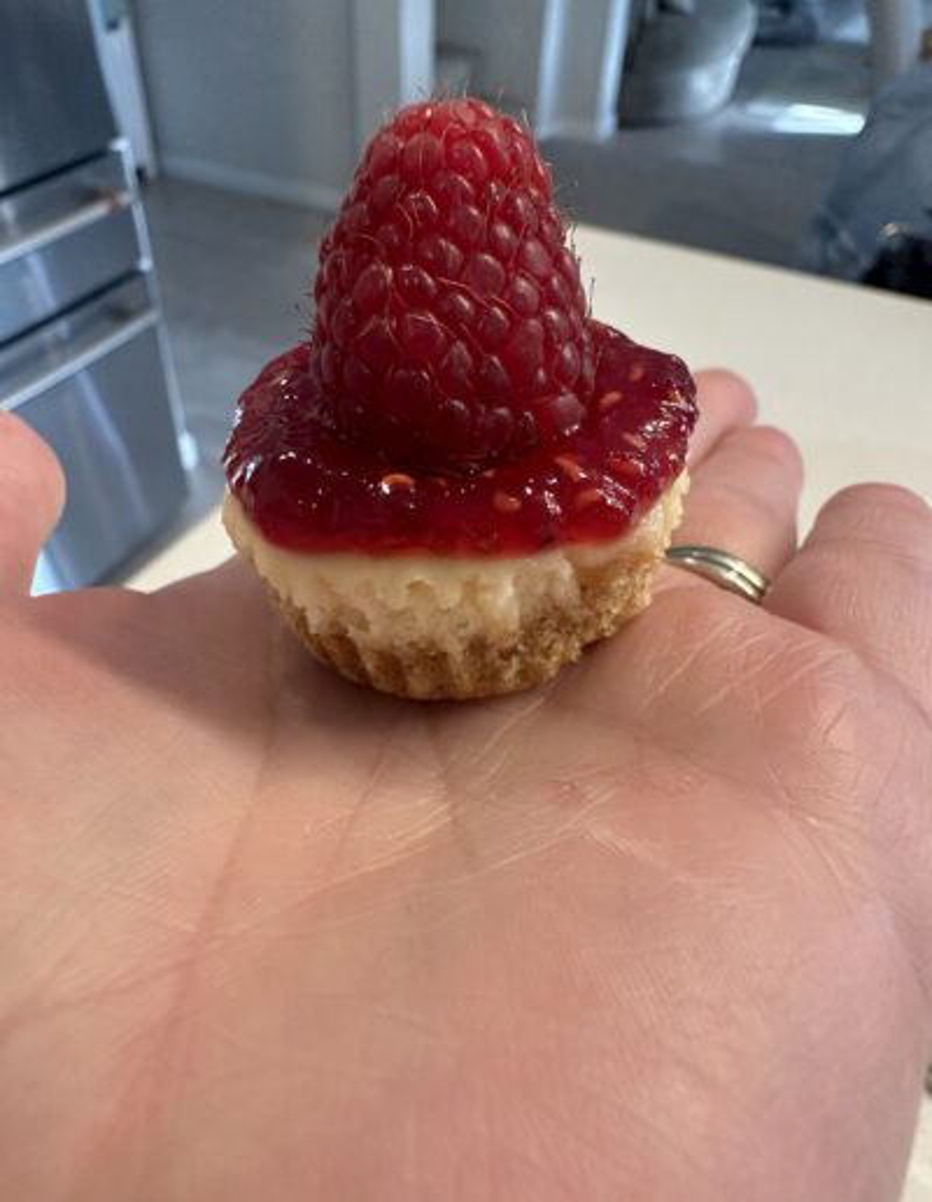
**Question:** which of the silver ring at (x=721, y=571) and the red raspberry sauce does the camera see from farther away
**Answer:** the silver ring

**Question:** Please estimate how far the silver ring at (x=721, y=571) lies from the fresh raspberry at (x=453, y=297). A rough figure will do. Say it as you would aloud.
**Answer:** five centimetres

**Question:** i need the depth for the fresh raspberry
A rough figure will do. Say it as you would aloud.
**Answer:** eleven centimetres

